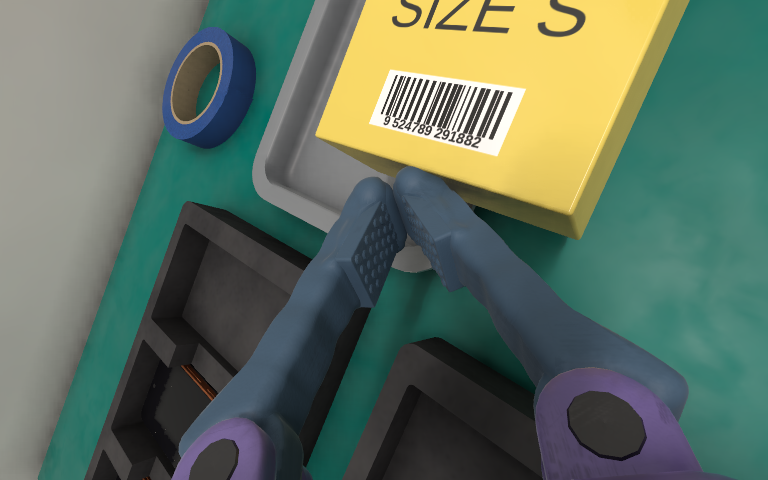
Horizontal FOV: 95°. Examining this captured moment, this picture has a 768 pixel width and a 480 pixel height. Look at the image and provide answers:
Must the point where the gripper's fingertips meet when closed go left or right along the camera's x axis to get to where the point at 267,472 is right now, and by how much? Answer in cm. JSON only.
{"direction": "left", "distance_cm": 2.7}

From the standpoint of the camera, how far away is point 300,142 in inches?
11.06

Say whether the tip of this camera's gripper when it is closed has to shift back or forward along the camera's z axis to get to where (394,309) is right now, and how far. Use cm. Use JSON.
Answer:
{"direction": "forward", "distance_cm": 9.2}

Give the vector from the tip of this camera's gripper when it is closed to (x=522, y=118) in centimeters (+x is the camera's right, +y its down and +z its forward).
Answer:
(3.4, -2.1, -3.3)

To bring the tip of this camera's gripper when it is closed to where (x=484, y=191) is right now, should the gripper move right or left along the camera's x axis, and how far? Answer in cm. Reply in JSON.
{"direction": "right", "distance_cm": 2.5}

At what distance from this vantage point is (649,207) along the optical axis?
0.548 ft

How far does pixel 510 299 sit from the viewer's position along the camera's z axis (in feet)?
0.243

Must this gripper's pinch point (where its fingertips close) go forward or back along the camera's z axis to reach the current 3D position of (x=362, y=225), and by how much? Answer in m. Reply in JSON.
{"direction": "back", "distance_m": 0.024}

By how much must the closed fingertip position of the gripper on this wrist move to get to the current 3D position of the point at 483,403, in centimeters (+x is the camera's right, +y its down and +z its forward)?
(3.8, 8.7, 2.4)

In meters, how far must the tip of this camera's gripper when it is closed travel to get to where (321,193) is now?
0.142

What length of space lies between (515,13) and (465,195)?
0.196 feet

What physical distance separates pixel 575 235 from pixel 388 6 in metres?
0.108

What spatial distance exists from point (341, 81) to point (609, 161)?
10.0 centimetres

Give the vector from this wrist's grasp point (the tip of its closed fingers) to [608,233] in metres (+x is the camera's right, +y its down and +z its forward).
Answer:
(0.104, 0.011, 0.039)

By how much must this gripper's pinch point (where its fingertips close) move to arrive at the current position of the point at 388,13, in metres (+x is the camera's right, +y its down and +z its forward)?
(-0.004, -0.070, -0.002)

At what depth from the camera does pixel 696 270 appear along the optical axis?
0.155 meters

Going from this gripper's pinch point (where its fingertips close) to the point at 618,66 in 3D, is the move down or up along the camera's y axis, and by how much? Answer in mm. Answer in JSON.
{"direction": "up", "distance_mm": 30}

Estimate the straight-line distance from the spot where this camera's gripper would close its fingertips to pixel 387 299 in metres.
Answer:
0.110

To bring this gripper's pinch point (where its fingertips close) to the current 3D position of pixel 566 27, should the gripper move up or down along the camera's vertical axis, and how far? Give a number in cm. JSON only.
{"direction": "up", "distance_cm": 4.5}

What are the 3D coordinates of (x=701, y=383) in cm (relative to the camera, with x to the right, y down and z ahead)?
(13.3, 6.0, 14.9)
